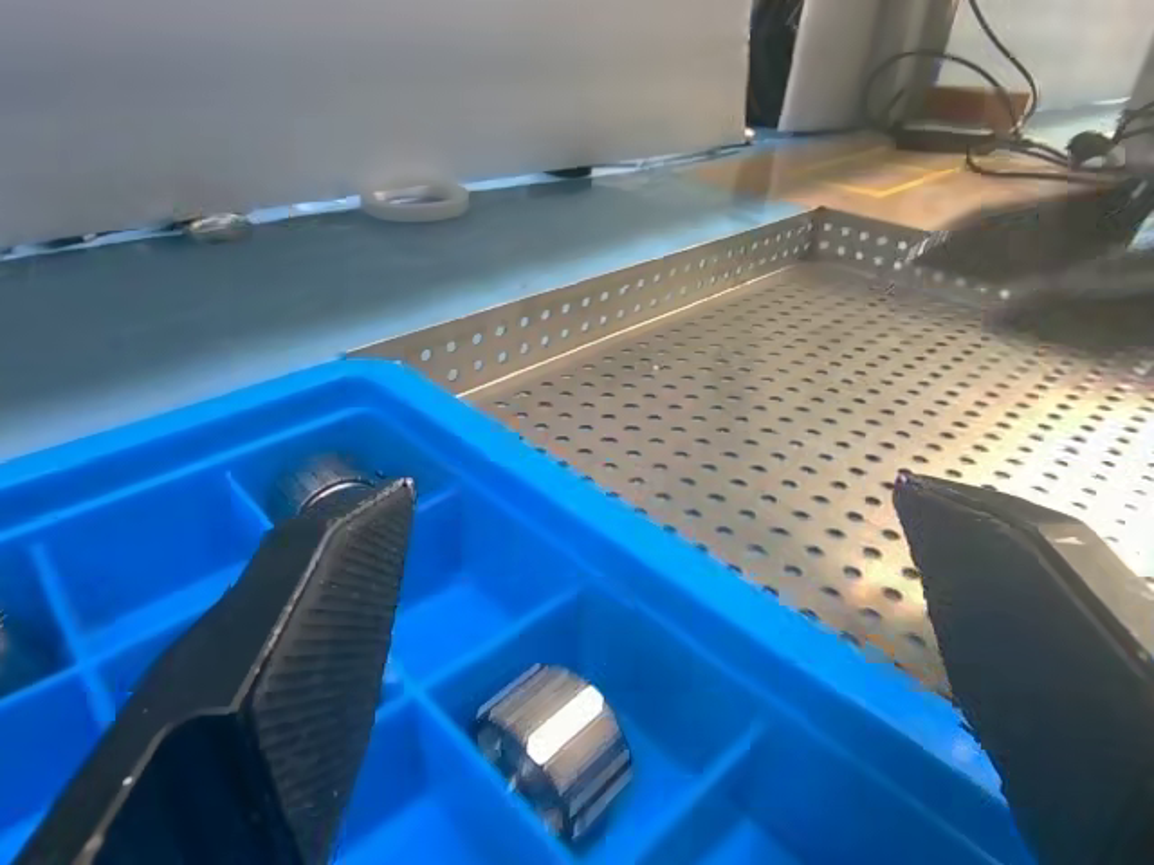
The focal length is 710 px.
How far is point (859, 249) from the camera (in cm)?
53.0
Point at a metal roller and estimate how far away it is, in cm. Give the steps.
Position in the image: (547, 730)
Endpoints: (504, 688), (613, 801)
Apparent size = √((613 - 504)² + (801 - 688)²) = 157 px
Physical size ≈ 3.5 cm
Depth = focal length · physical size / apparent size = 710 · 3.5 / 157 = 15.8 cm
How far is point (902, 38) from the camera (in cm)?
96.5
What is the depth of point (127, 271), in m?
0.484
